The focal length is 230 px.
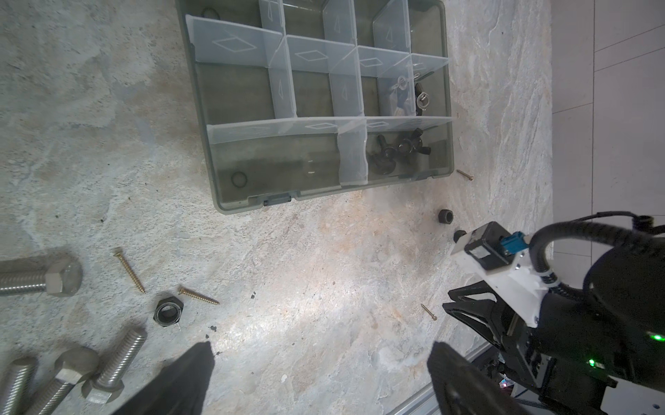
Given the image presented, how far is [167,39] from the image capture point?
20.5 centimetres

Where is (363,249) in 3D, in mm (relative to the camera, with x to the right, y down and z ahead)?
(56, 37, 313)

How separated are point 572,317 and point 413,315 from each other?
18.8 centimetres

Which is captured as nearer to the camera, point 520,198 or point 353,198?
point 353,198

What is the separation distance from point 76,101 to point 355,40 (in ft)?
0.787

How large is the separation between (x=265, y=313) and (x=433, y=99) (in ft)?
1.101

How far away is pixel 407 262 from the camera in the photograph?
352mm

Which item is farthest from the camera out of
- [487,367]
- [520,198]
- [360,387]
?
[520,198]

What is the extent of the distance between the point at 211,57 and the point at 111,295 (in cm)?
21.3

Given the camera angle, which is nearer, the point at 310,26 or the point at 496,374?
the point at 310,26

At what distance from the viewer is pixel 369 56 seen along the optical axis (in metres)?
0.246

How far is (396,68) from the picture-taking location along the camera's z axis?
274mm

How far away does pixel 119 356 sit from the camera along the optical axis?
19.0cm

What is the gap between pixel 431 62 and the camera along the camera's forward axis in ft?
0.923

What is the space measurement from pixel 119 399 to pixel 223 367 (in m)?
0.086

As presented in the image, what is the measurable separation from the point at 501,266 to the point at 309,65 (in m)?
0.269

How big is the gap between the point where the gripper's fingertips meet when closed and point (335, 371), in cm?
24.9

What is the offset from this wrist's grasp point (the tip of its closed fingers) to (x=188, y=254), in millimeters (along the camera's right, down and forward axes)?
(-125, -21, 127)

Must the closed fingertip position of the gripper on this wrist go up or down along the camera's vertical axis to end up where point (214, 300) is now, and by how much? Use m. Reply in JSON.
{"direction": "down", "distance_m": 0.023}

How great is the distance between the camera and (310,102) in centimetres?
26.7

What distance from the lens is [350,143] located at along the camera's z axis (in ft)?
0.842

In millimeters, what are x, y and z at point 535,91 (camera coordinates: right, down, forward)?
(453, -256, 490)

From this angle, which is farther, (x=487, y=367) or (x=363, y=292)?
(x=487, y=367)

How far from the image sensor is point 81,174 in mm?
185

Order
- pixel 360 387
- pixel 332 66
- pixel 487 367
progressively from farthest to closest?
pixel 487 367
pixel 360 387
pixel 332 66

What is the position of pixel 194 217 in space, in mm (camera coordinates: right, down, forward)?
(-121, -3, 222)

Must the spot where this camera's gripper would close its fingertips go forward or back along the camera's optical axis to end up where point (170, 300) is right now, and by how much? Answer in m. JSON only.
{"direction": "forward", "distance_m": 0.115}
